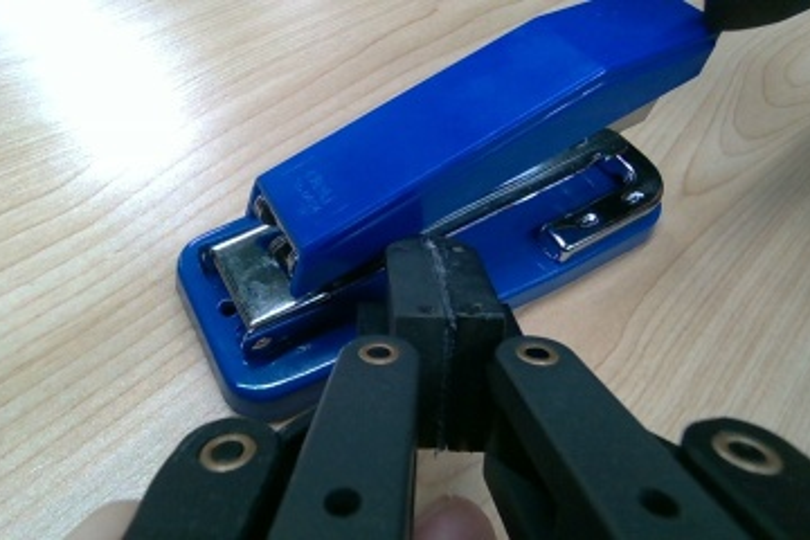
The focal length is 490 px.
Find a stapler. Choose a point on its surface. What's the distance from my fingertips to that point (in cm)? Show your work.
Where the fingertips would meet: pixel (421, 278), depth ≈ 11.2 cm
Stapler: pixel (484, 163), depth ≈ 9.8 cm
Forward = object depth - fingertip depth = 9.8 - 11.2 = -1.4 cm
Right of the fingertips ≈ 1.2 cm
Down from the fingertips ≈ -2.3 cm
Distance = √(forward² + right² + down²) = √((-1.4)² + 1.2² + (-2.3)²) = 2.9 cm
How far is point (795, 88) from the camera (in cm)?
19.9
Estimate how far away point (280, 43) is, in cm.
19.0
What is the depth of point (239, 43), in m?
0.19
